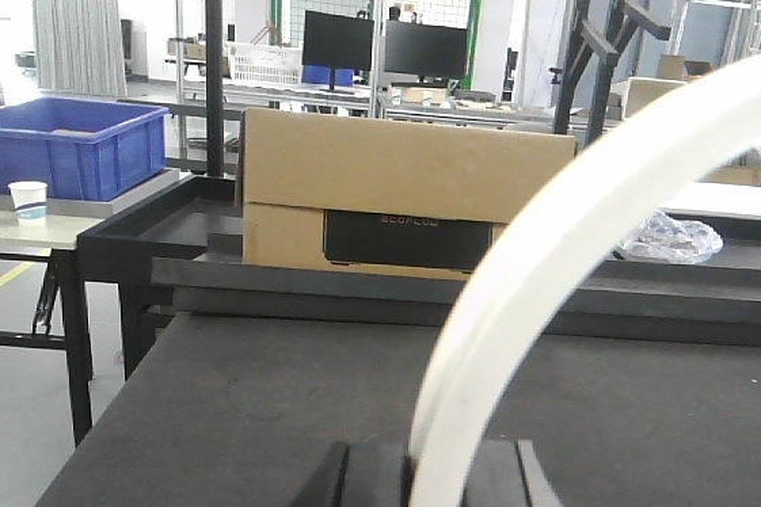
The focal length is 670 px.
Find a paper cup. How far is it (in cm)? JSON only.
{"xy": [29, 199], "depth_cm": 131.3}
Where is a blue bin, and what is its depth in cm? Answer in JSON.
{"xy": [76, 143], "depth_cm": 136.9}
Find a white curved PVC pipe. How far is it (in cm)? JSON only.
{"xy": [571, 231], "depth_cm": 8.0}
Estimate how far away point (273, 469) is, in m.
0.637
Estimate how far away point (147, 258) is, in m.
1.274
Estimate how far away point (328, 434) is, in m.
0.694
